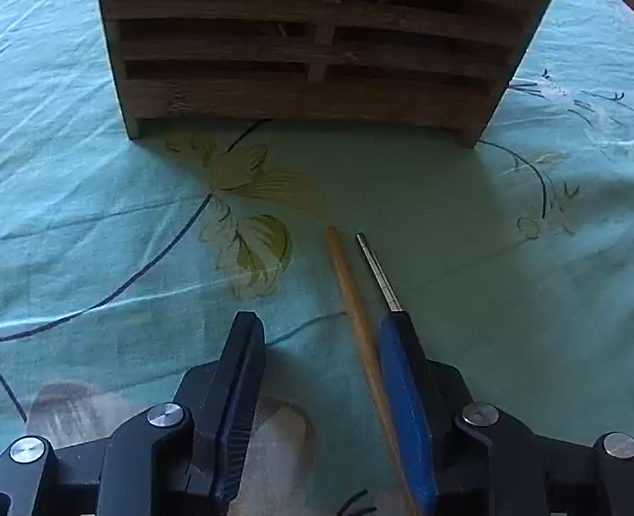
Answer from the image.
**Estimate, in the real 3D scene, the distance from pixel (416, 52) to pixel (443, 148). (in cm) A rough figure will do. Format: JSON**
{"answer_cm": 5}

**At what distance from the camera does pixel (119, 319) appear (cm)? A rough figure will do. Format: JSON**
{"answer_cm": 12}

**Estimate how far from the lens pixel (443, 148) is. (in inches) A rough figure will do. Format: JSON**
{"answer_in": 7}

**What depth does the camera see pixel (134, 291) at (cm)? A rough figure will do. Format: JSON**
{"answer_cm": 13}

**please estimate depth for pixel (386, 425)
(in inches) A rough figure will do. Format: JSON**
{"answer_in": 5}

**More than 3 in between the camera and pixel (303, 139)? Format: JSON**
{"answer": true}

